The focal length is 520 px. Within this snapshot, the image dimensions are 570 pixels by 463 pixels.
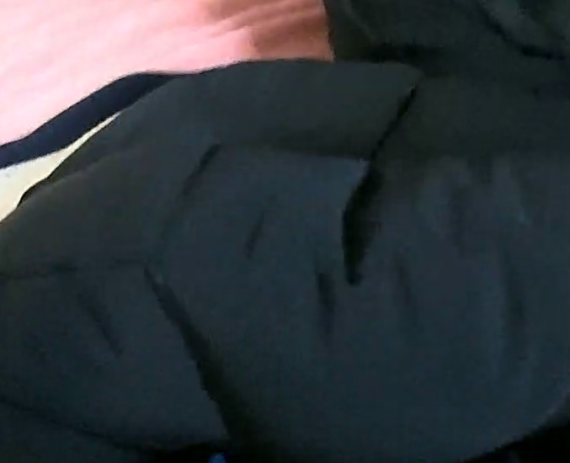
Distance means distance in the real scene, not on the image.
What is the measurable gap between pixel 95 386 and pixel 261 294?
3.9 centimetres

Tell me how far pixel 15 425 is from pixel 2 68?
0.364 meters

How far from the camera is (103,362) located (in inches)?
3.80

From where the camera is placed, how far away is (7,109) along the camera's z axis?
0.303 meters

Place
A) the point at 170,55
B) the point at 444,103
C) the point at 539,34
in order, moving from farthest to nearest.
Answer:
the point at 170,55, the point at 539,34, the point at 444,103

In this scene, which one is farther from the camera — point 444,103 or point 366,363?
point 444,103

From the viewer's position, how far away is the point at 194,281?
10.0 cm

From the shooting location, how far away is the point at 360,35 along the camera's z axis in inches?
8.84

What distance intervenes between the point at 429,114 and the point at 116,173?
0.336ft

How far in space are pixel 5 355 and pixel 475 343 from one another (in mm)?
96

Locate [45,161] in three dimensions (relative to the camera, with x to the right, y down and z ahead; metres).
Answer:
(-0.122, -0.040, 0.244)

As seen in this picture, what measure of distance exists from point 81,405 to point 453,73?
0.182 meters

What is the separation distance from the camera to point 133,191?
4.51 inches

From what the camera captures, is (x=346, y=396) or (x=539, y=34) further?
(x=539, y=34)

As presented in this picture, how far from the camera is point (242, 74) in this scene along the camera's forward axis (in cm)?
18.7

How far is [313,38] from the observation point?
30.0 centimetres

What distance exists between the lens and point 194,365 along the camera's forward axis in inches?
3.84

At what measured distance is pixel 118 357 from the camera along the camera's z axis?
0.319 feet

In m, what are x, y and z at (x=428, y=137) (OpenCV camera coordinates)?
(0.044, -0.031, 0.158)

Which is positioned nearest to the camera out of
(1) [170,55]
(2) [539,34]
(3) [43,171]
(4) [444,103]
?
(4) [444,103]

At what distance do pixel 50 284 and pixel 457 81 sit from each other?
5.99 inches

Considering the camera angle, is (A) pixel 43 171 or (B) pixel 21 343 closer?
(B) pixel 21 343

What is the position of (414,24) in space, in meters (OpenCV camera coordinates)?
(0.053, -0.093, 0.212)
